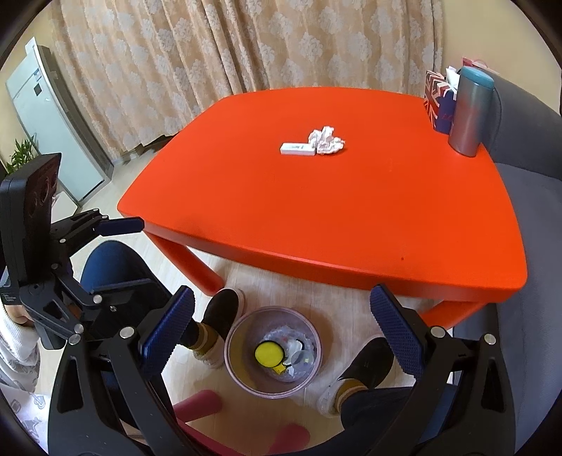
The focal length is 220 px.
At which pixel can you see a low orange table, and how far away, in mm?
(316, 210), 255 mm

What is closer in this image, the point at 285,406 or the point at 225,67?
the point at 285,406

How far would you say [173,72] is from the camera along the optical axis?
0.971 m

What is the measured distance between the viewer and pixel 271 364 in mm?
481

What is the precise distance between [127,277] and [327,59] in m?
1.313

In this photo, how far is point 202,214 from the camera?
0.953 feet

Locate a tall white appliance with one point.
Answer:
(48, 119)

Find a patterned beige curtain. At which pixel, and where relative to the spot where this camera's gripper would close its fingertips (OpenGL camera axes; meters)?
(245, 46), offset (-0.196, 1.031, -0.733)

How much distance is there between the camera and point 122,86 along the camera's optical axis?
3.298 ft

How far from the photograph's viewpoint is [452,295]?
17.4cm

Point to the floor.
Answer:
[281, 280]

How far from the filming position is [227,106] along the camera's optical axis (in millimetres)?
544

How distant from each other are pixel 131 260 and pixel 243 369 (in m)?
0.358

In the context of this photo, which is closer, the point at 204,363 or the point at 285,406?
the point at 285,406

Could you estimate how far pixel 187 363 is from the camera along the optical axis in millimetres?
581

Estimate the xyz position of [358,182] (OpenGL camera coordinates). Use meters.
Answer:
(0.102, 0.060, -0.269)

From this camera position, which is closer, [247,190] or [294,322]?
[247,190]

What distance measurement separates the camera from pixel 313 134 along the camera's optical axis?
0.307 metres

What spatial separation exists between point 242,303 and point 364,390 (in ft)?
1.538

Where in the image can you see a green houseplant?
(22,154)

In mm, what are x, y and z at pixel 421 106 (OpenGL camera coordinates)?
(344, 298, -385)

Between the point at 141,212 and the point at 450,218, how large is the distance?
47.9 centimetres
